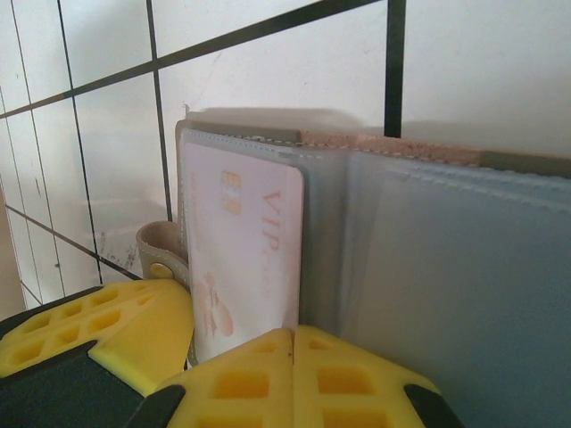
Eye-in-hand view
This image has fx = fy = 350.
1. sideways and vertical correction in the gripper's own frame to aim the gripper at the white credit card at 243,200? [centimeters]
You'd move 1.3 cm left and 3.5 cm up.
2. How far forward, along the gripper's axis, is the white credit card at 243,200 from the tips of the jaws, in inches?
I'd say 0.7 in.
